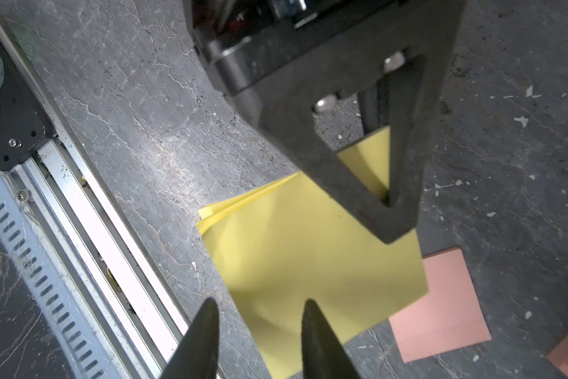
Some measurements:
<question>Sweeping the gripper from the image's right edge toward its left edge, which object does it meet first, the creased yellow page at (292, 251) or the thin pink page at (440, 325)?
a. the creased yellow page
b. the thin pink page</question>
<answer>b</answer>
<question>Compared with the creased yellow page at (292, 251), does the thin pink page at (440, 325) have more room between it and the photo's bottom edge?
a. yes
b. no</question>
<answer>b</answer>
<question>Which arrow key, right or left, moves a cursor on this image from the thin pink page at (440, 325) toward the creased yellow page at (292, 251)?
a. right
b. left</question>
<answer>b</answer>
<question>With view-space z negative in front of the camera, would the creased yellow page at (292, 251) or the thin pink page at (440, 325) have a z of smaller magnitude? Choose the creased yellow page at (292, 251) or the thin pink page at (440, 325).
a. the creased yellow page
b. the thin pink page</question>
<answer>a</answer>
